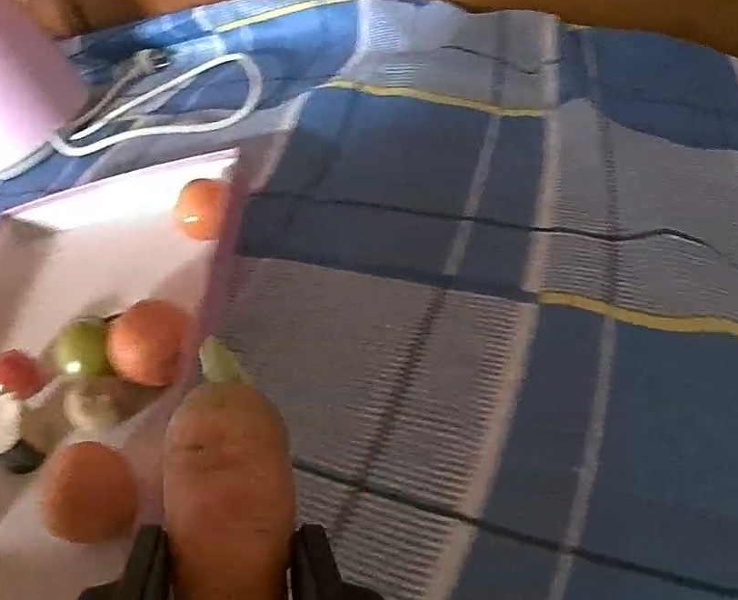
Operator: Of the two, point (115, 153) and the tray located at (59, 212), which is closest to the camera?
Robot: The tray located at (59, 212).
Operator: whether point (458, 570) is farther from the viewer than point (175, 12)
Write 1 for yes and 0 for no.
Robot: 0
Operator: Taking 18 inches as the threshold, is point (677, 355) beyond it from the camera? Write 1 for yes and 0 for no.
Robot: 0
Operator: Distance from camera to point (35, 86): does it exceed 9 inches? Write 1 for yes and 0 for no.
Robot: 1
